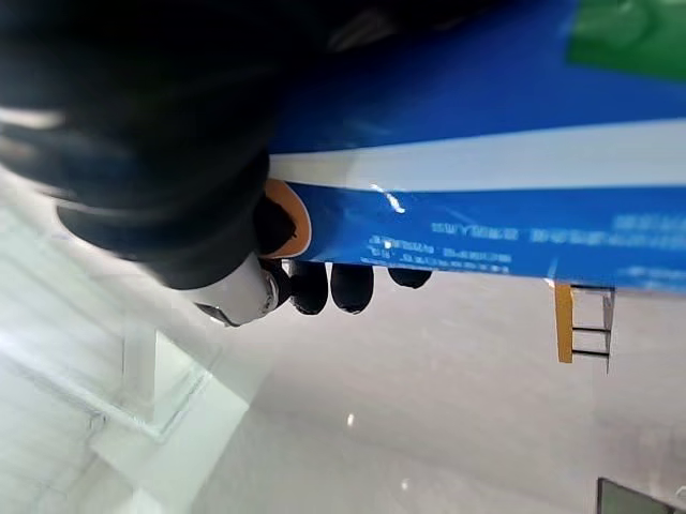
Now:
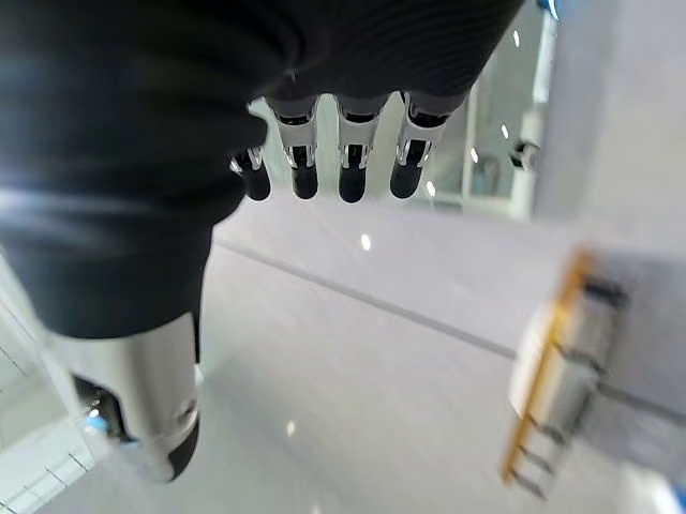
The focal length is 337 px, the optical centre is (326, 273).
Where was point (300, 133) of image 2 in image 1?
moved
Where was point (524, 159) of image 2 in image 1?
hidden
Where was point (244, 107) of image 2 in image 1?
on the gripper
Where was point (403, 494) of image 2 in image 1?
[481, 431]
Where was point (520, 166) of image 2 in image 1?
hidden
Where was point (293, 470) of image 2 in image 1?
[369, 453]
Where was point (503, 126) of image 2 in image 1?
hidden
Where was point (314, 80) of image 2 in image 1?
on the gripper
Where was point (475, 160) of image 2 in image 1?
hidden
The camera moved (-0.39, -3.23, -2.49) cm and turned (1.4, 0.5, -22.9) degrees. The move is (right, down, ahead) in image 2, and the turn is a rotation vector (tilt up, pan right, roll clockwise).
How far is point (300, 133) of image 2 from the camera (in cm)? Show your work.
Match in image 1: it moved, so can't triangulate
Depth: about 16.8 cm
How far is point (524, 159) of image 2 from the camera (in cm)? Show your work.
Match in image 1: hidden, so can't triangulate
Depth: about 40.4 cm
